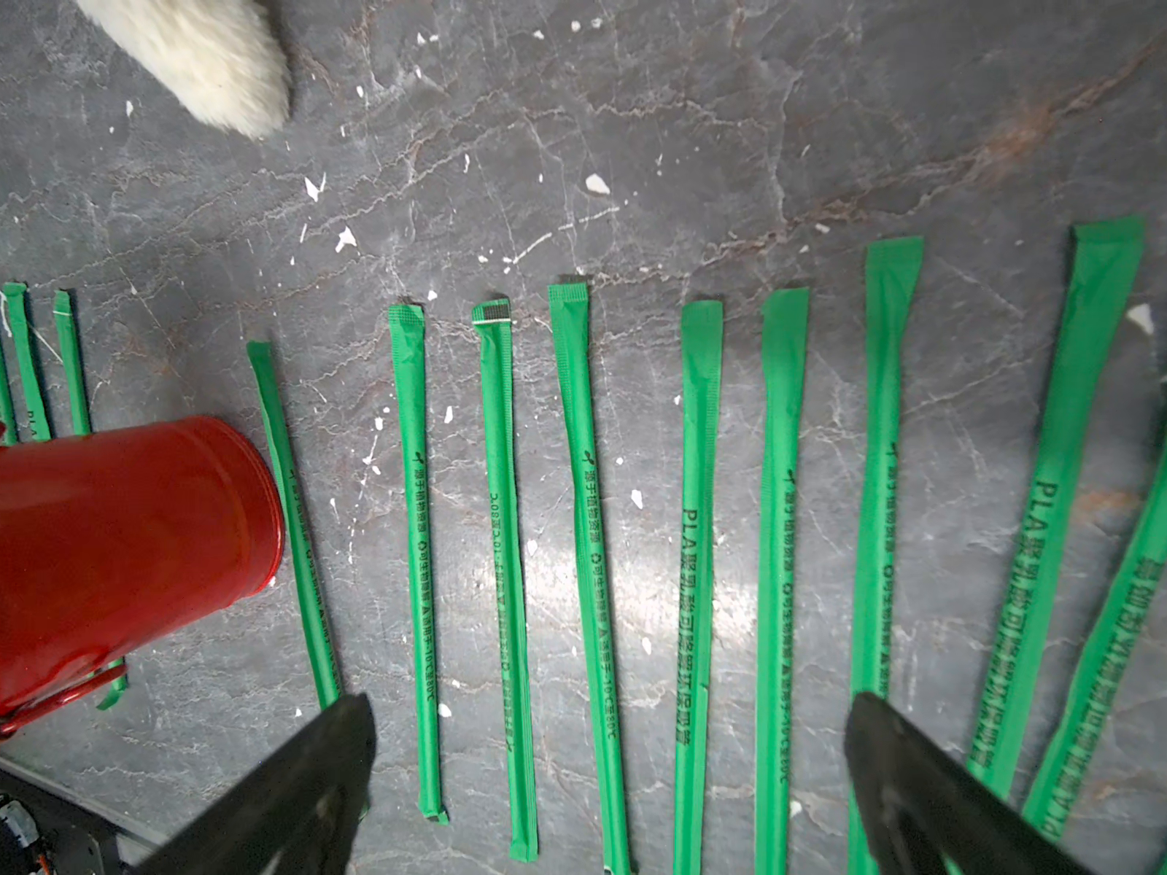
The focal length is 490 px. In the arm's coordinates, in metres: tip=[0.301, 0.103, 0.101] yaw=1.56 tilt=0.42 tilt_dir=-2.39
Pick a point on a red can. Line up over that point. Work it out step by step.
Red can: at (110, 533)
Where the gripper would land: (691, 549)
Gap right in the picture ~ -0.206 m
Gap up in the picture ~ 0.002 m
Picture right, in the arm's axes = (cos(yaw), sin(yaw)) = (cos(1.56), sin(1.56)) = (0.011, 1.000)
Picture up, in the arm's axes = (-sin(yaw), cos(yaw)) = (-1.000, 0.011)
Move = gap right * picture right + gap up * picture up = -0.206 * (0.011, 1.000) + 0.002 * (-1.000, 0.011) = (-0.004, -0.206) m
Goal = tip + move = (0.301, 0.103) + (-0.004, -0.206) = (0.297, -0.103) m
Distance to move = sqrt((-0.004)**2 + (-0.206)**2) = 0.206 m
Lined up before the move (within 0.02 m)? 0.206 >= 0.02, so no
